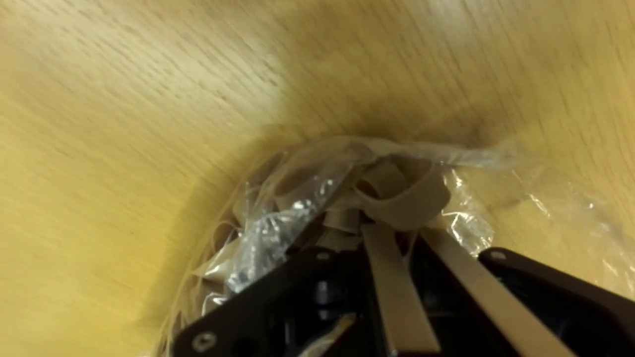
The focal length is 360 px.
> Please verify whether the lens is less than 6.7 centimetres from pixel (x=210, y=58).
No.
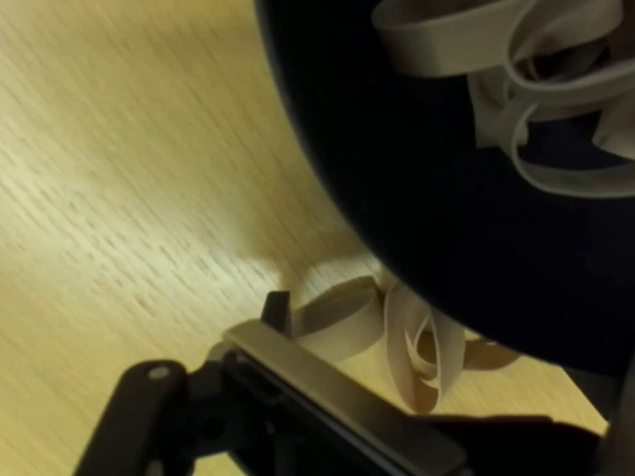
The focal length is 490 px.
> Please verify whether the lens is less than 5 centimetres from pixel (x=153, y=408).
No.
